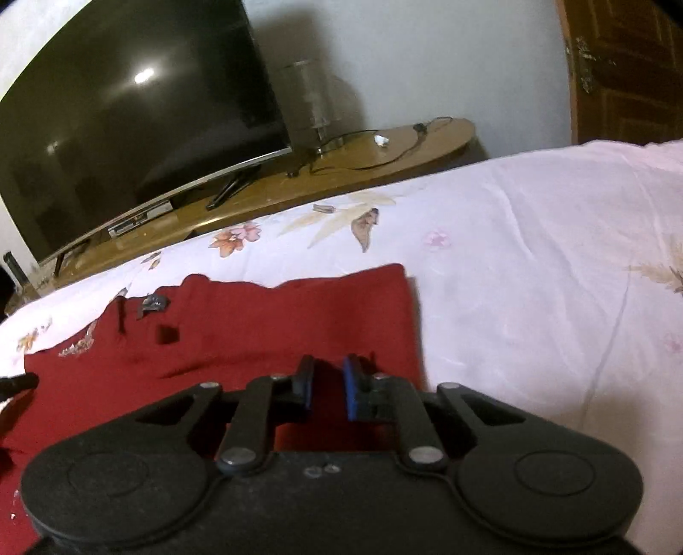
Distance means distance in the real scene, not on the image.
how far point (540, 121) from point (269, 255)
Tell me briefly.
Just about 1115 millimeters.
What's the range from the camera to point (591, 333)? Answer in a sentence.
It's 134 millimeters away.
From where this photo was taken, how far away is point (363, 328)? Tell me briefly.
173 millimeters.
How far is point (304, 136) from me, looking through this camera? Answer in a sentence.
The depth is 776 millimeters.
